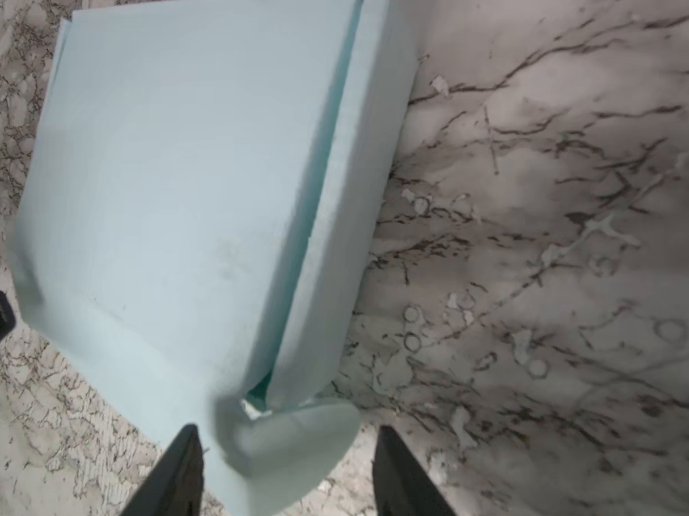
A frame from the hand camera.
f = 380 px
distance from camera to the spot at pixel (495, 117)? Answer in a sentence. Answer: Seen from the camera, the spot at pixel (495, 117) lies at a depth of 11.7 centimetres.
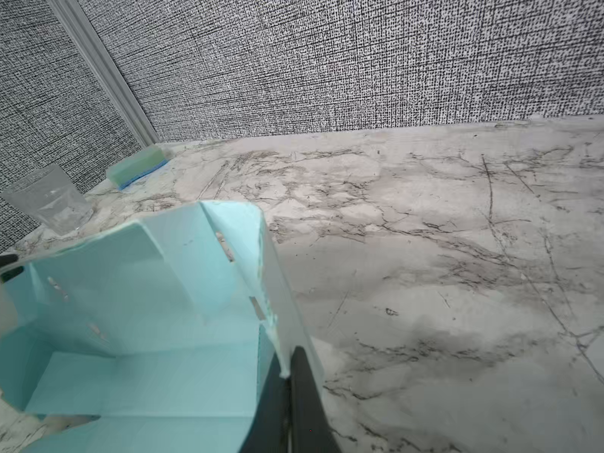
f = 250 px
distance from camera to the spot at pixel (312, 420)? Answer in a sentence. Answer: Seen from the camera, the spot at pixel (312, 420) lies at a depth of 6.3 centimetres.
